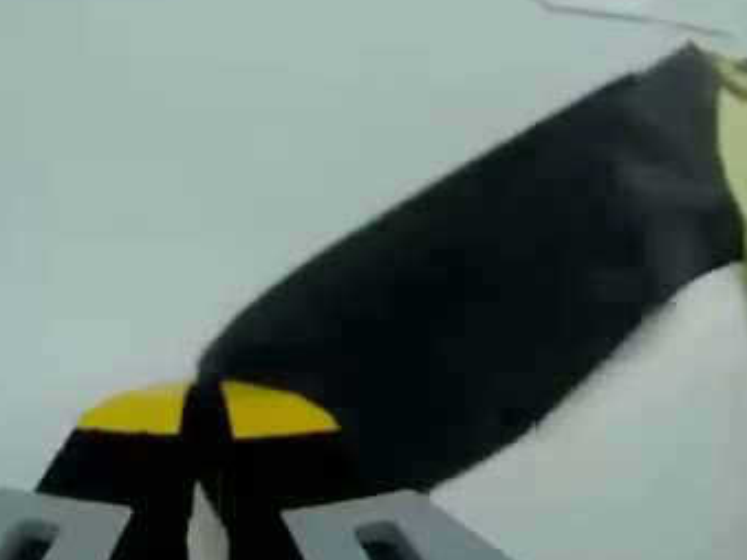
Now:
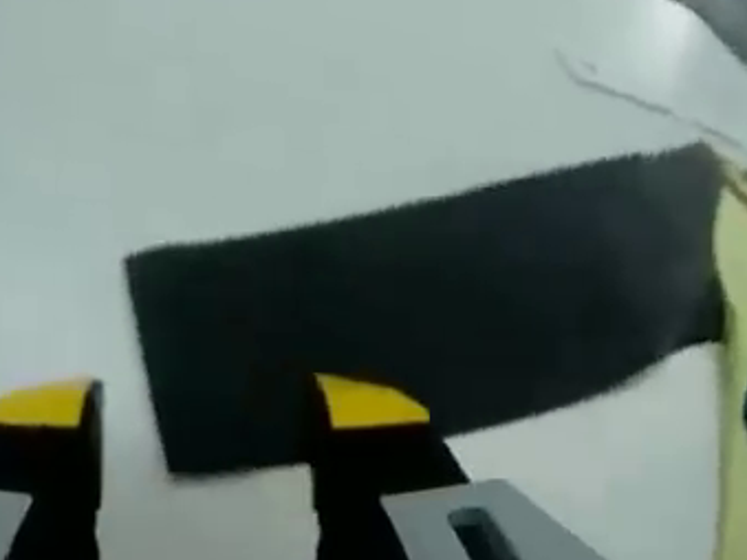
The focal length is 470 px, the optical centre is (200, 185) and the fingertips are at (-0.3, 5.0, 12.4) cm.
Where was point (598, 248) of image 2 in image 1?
[608, 187]
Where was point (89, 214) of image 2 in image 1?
[103, 247]
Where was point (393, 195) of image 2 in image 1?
[404, 181]
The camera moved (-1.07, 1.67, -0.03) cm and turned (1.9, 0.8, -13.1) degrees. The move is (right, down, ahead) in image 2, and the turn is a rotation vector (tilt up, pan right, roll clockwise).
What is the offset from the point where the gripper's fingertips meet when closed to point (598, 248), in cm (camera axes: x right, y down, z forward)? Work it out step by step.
Match in image 1: (608, 187)
Lens distortion: too large to triangulate
Depth by eye: about 16.4 cm
Right of the camera: about 19.2 cm
Down from the camera: about 3.0 cm
From the fingertips = (right, down, depth) - fingertips = (19.2, 3.0, 16.4) - (-0.3, 5.0, 12.4) = (19.5, -2.0, 4.0) cm
Between the fingers? no
